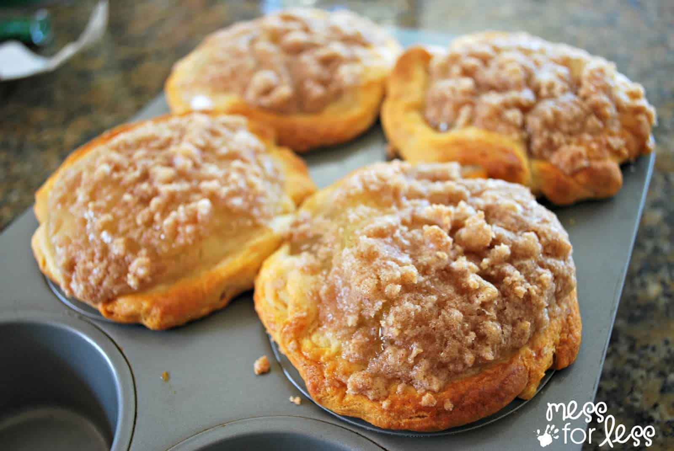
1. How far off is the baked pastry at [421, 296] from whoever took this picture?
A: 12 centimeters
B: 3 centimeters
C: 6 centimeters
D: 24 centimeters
D
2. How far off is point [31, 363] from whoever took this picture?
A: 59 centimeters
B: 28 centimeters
B
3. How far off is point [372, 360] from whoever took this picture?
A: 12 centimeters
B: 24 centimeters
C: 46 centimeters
B
